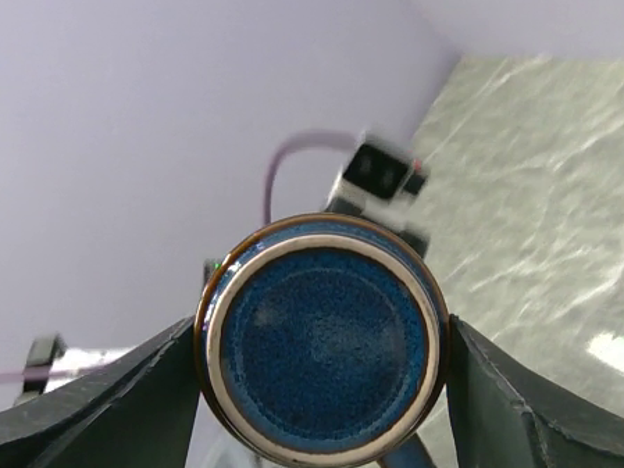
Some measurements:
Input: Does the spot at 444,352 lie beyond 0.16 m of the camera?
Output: No
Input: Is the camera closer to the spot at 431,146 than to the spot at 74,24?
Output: No
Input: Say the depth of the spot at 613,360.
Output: Estimated at 0.495 m.
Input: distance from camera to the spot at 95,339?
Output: Its depth is about 0.853 m.
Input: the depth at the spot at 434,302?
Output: Looks like 0.127 m.
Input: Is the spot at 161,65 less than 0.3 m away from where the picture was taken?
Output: No
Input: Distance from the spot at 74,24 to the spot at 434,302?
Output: Around 0.748 m, point to point.
